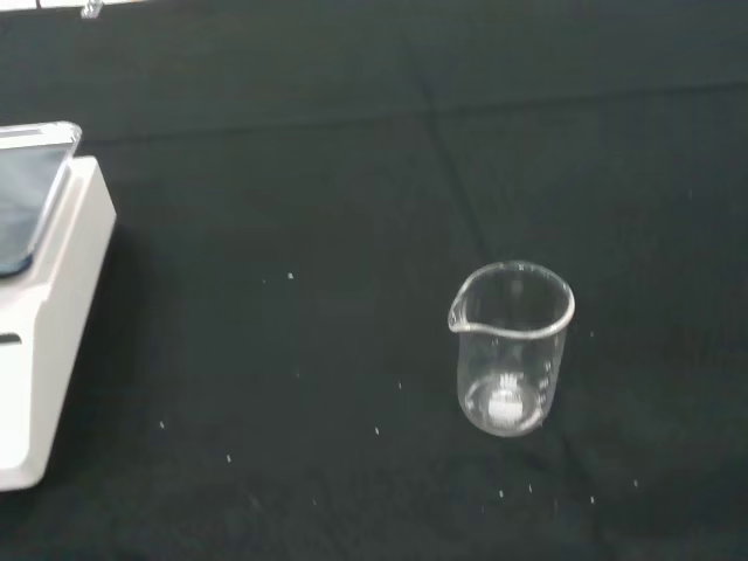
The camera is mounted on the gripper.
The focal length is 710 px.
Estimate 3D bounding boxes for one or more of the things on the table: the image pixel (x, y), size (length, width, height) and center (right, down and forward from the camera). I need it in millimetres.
- clear glass beaker: [511, 320]; [53, 53, 75]; [67, 35, 362] mm

